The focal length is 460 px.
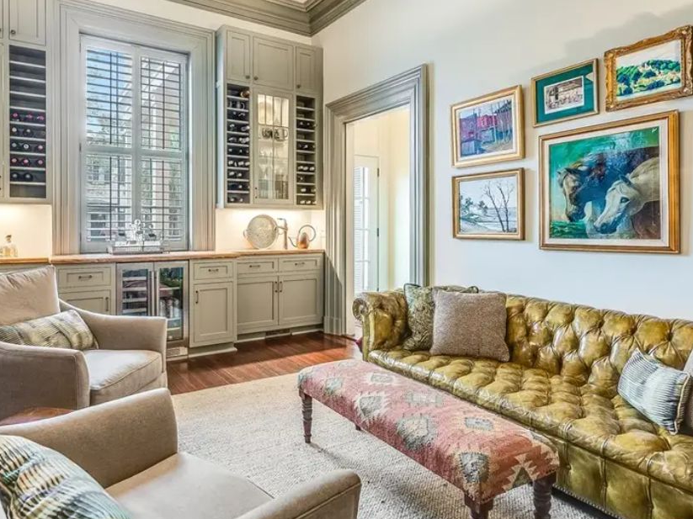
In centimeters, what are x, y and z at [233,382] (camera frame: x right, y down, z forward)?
(-94, 101, 369)

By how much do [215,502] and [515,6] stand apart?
3.72m

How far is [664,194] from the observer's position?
2.75 metres

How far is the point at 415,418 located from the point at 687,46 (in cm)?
245

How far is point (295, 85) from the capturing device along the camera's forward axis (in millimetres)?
5361

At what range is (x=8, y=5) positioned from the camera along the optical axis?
11.8ft

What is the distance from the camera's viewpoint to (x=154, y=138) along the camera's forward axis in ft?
15.3

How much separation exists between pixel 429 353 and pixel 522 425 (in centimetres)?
92

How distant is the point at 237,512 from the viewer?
1220 millimetres

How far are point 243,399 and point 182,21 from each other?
3986mm

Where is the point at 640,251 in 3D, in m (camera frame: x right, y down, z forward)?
(1.70, -0.05, 2.88)

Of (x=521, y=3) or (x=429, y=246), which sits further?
(x=429, y=246)

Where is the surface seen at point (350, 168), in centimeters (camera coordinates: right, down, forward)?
(3, -109, 548)

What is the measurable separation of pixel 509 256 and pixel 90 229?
3.80 m

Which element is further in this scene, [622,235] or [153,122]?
[153,122]

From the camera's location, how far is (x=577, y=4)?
3132 millimetres

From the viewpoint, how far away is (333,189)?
5.49 meters

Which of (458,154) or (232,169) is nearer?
(458,154)

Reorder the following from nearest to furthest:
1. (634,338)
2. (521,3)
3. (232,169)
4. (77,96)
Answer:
(634,338) < (521,3) < (77,96) < (232,169)

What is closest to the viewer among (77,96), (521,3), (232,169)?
(521,3)

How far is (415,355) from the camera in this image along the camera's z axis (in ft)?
10.0

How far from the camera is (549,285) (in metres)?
3.36

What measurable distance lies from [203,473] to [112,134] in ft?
13.3
